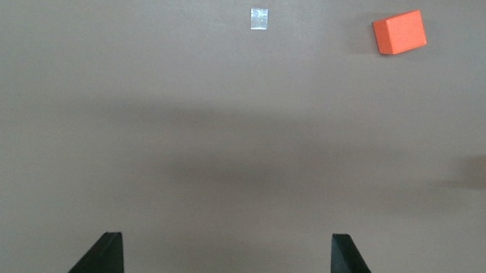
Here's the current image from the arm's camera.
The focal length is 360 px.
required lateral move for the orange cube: Right
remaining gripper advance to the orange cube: 329 millimeters
